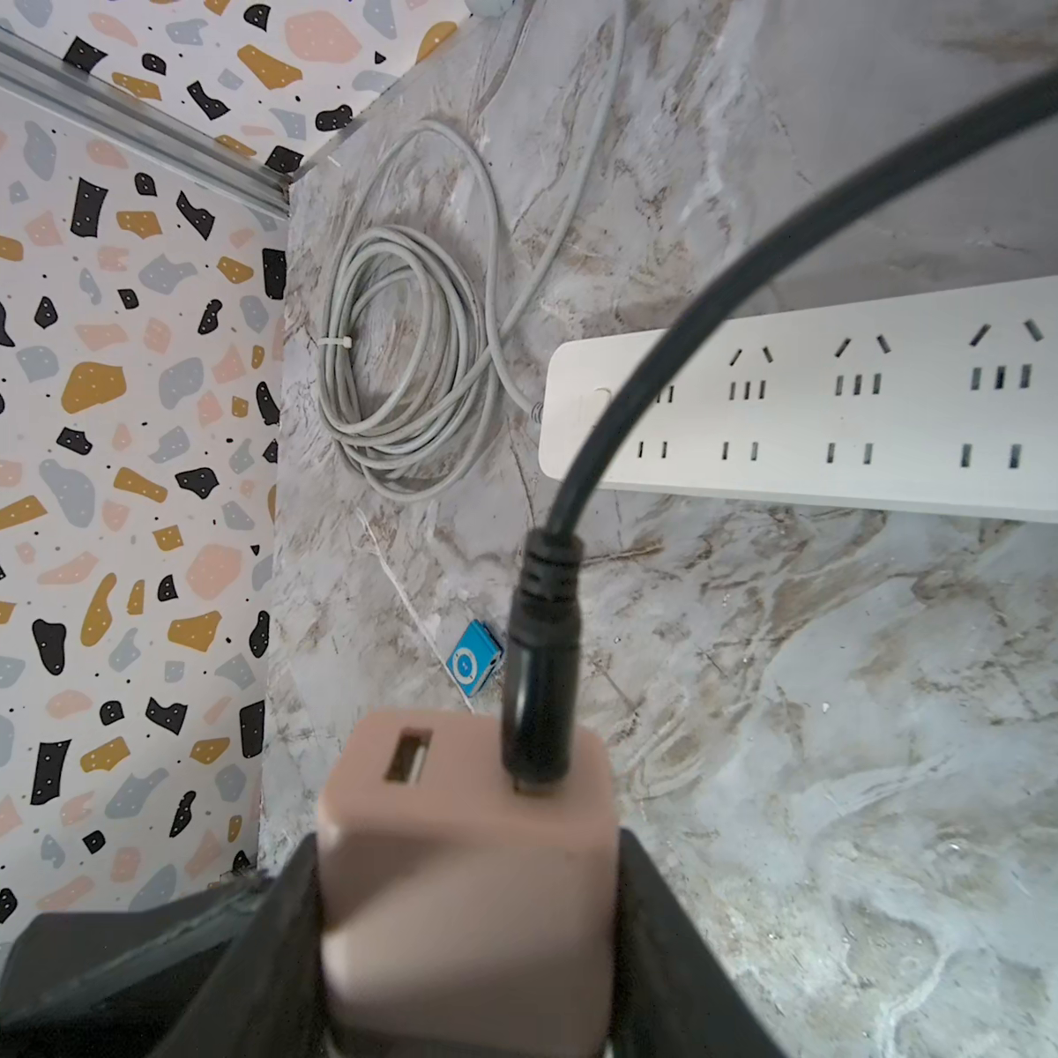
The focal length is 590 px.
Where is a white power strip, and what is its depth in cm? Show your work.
Location: (953, 402)
Opposite edges: (890, 299), (890, 509)
Span in the image = 509 − 299 = 210 px
True span ≈ 7.5 cm
Distance from the camera = focal length × true span ÷ span in the image = 590 × 7.5 ÷ 210 = 21.1 cm
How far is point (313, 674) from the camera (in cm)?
55.1
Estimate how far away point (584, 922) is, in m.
0.071
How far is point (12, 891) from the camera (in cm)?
53.3
